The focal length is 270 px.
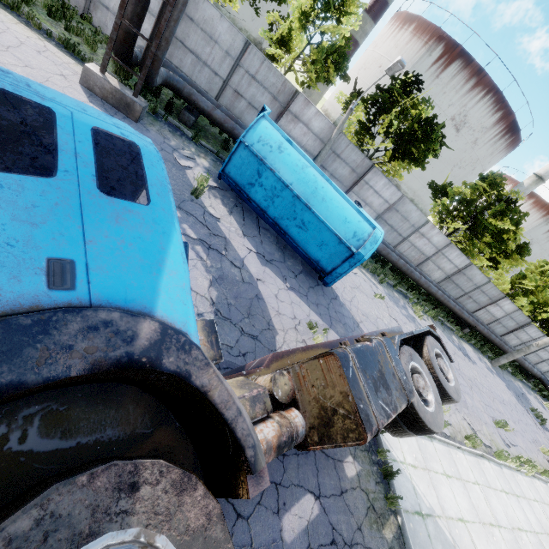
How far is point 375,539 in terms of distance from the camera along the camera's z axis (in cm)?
523

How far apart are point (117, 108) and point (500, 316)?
31.5m

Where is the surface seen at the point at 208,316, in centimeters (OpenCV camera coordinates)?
(-143, 92, 596)

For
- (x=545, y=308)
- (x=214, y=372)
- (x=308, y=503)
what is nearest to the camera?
(x=214, y=372)

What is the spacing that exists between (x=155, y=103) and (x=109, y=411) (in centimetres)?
1261

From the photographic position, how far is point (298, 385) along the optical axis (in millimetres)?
2855

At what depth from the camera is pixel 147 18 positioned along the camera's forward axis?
11500 millimetres

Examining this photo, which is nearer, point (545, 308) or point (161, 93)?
point (161, 93)

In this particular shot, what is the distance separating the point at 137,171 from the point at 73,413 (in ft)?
6.82

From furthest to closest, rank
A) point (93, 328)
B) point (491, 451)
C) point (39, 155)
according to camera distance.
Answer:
point (491, 451) → point (39, 155) → point (93, 328)

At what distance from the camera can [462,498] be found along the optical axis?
7875 millimetres

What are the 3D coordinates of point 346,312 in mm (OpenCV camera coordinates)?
(2715, 1447, 10406)

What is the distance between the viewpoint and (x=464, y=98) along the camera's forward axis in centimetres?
6762

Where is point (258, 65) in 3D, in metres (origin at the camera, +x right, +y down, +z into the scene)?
(-0.72, -9.51, 12.49)

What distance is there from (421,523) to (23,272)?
8805 millimetres

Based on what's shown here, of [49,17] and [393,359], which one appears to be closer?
[393,359]

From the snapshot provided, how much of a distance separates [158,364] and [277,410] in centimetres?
160

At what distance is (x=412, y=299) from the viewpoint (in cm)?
1686

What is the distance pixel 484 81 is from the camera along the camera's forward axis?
65.3 metres

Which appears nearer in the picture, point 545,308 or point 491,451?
point 491,451

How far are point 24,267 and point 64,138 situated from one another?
0.97m

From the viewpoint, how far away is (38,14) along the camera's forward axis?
929 centimetres

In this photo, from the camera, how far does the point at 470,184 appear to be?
2134 centimetres
